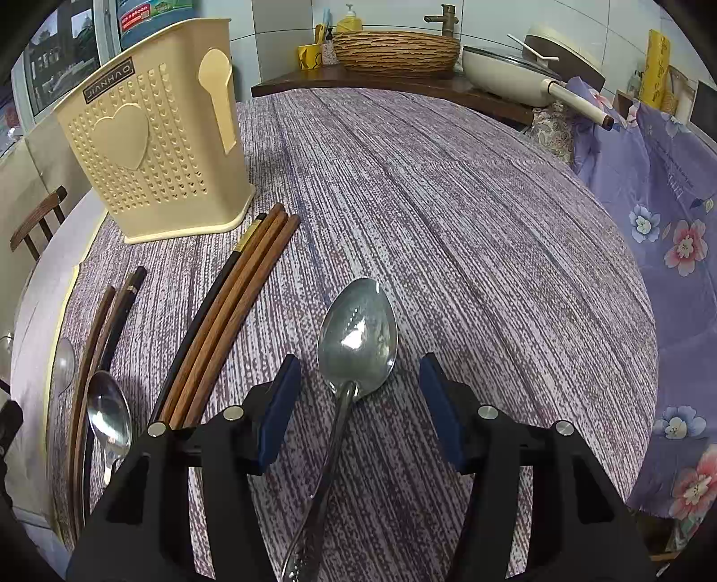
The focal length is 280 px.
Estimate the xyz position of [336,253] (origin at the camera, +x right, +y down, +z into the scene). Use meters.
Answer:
(-0.014, -0.022, 0.171)

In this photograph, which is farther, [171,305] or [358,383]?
[171,305]

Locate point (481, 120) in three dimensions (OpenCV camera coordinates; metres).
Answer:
(0.200, -0.276, 0.357)

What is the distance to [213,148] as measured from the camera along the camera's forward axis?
0.461 feet

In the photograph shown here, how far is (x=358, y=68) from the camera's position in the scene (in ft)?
1.906

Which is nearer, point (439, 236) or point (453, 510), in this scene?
point (453, 510)

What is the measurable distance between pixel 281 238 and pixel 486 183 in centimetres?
19.2

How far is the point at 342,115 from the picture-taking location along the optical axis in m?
0.343

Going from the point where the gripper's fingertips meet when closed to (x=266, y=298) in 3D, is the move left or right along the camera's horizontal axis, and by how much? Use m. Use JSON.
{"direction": "left", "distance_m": 0.054}

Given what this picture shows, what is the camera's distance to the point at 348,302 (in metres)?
0.123

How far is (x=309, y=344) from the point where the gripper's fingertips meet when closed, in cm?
2.8

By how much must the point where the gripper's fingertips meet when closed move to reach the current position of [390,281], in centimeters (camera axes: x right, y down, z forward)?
(1.7, -4.1, 2.9)

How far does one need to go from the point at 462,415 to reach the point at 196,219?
20.9 cm

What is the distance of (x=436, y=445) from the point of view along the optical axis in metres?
0.103

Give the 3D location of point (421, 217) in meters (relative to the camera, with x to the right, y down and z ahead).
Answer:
(0.046, -0.052, 0.193)

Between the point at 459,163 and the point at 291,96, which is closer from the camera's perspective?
the point at 459,163

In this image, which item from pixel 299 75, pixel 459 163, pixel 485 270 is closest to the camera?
pixel 485 270

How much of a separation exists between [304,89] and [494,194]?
48.2 centimetres

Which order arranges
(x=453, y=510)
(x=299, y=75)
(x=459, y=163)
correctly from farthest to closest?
(x=299, y=75)
(x=459, y=163)
(x=453, y=510)

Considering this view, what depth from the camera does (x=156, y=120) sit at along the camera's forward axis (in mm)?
107

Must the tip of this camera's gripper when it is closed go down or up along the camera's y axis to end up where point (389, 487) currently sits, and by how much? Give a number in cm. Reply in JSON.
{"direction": "down", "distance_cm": 4.6}

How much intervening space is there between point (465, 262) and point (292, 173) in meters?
0.173

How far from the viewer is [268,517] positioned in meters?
0.082

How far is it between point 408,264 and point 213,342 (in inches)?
4.77

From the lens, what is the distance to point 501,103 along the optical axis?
488 mm

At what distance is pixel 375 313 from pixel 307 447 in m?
0.067

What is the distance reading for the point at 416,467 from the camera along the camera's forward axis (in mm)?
98
